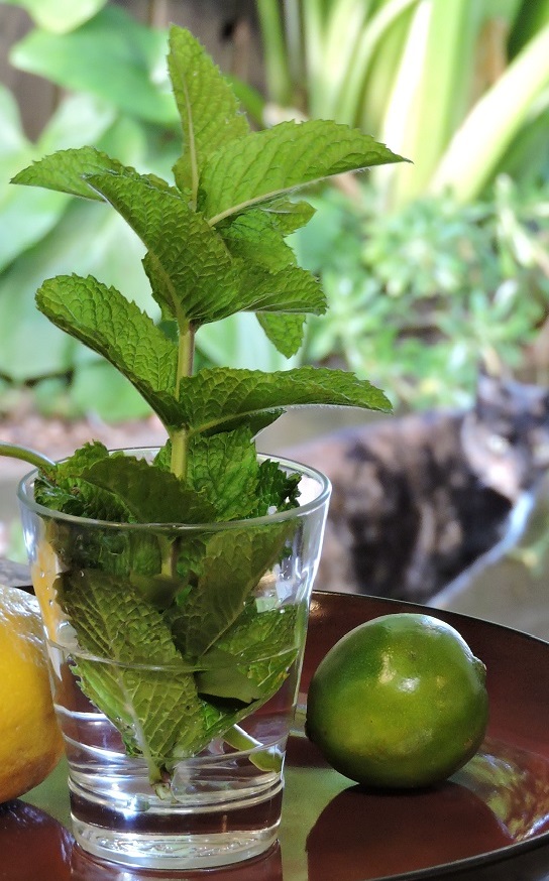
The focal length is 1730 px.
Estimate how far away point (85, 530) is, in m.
0.461
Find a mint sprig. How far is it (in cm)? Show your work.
Location: (197, 415)
Opposite edges: (156, 778), (202, 47)
Size in pixels = √((202 - 156)² + (778 - 47)²) = 732 px
Physical size ≈ 19.8 cm
Distance = focal length · physical size / size in pixels = 1730 · 19.8 / 732 = 46.8 cm
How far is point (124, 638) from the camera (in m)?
0.461
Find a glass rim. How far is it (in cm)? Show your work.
Location: (187, 528)
Opposite edges: (26, 507), (329, 495)
Size in pixels = √((329 - 26)² + (507 - 495)²) = 303 px
Physical size ≈ 8.4 cm
Distance = focal length · physical size / size in pixels = 1730 · 8.4 / 303 = 48.0 cm
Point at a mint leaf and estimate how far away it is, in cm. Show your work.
Location: (198, 259)
Opposite edges: (89, 178), (317, 309)
Size in pixels = √((317 - 89)² + (309 - 178)²) = 263 px
Physical size ≈ 7.0 cm
Distance = focal length · physical size / size in pixels = 1730 · 7.0 / 263 = 46.0 cm
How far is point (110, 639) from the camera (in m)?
0.464
